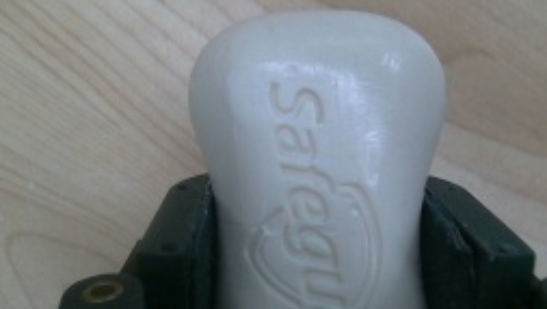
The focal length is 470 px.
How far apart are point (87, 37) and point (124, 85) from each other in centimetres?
1.9

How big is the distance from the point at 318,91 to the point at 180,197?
33 mm

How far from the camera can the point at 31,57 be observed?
14.3 cm

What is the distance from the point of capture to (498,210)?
0.441 feet

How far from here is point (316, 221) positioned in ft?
0.229

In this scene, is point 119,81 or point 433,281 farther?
point 119,81

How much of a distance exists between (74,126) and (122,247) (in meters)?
0.039

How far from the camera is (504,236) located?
0.236ft

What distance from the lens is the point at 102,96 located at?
0.141 m

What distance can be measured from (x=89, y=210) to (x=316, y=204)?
0.287 ft

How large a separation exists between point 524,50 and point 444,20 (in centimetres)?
2.6

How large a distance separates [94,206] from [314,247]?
8.6cm

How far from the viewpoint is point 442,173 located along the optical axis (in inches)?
5.38

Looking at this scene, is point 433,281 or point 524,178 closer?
point 433,281

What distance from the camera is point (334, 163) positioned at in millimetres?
70

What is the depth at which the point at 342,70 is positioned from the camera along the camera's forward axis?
0.234 feet

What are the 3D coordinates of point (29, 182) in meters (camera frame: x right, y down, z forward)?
(-0.071, 0.008, 0.135)

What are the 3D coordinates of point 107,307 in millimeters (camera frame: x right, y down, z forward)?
(-23, 21, 63)

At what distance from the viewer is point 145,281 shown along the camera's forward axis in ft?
0.226

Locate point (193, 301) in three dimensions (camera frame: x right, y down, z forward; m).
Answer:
(-0.012, 0.022, 0.070)

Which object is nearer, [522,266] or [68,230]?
[522,266]
